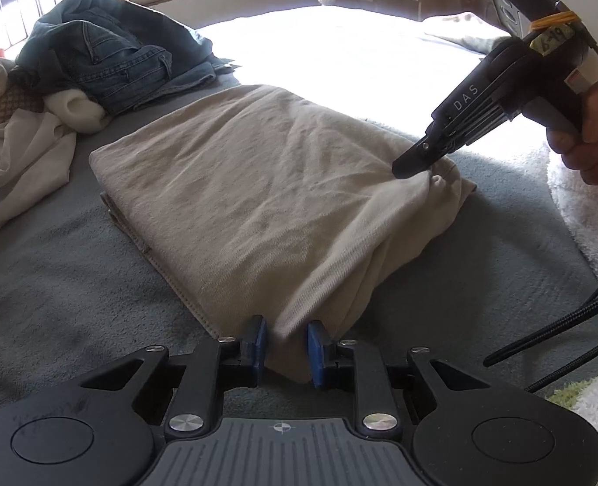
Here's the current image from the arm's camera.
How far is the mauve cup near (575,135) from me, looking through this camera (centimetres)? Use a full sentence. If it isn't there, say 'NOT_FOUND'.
NOT_FOUND
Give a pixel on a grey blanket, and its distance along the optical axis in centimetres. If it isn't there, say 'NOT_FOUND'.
(42,278), 21 centimetres
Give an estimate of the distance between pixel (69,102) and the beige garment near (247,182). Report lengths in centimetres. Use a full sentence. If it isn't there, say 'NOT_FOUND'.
The distance of pixel (69,102) from the beige garment near (247,182) is about 35 centimetres.
